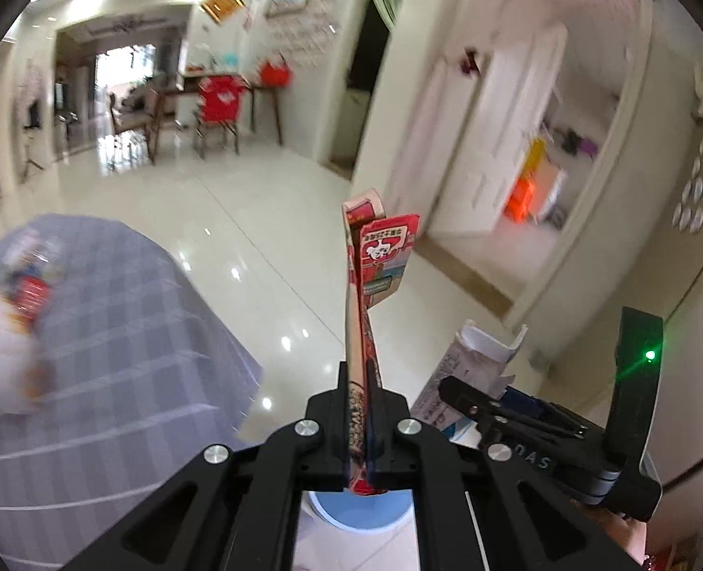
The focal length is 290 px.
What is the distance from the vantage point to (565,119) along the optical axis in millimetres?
2506

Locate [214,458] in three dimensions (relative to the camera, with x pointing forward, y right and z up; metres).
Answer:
(0.061, -0.037, -0.046)

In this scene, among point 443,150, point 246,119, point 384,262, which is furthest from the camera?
point 246,119

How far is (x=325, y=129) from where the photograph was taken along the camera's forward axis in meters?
2.390

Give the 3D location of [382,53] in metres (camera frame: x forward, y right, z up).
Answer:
(1.965, 0.273, 2.075)

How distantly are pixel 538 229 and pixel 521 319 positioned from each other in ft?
7.261

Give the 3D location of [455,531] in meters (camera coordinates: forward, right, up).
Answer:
(0.040, 0.021, -0.049)

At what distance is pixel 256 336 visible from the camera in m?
1.010

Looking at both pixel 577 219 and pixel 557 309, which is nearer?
pixel 577 219

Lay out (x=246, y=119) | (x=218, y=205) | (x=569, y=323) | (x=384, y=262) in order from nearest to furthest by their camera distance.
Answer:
(x=384, y=262), (x=569, y=323), (x=218, y=205), (x=246, y=119)

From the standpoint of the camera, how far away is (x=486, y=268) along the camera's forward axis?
179.1 centimetres

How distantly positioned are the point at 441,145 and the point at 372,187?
478mm

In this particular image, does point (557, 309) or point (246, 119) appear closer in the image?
point (557, 309)

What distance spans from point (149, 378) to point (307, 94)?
2891 mm

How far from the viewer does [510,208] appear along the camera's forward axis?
2.679 metres

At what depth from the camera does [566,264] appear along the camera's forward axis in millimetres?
1002

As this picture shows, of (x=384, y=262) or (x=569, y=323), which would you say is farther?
(x=569, y=323)

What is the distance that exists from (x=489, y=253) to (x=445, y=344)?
1090 mm

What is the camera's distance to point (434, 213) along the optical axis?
1.773 m

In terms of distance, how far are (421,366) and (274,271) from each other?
2.495 feet

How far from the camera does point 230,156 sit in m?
2.406

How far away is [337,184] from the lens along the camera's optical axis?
2267 mm

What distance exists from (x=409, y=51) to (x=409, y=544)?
2.018 meters
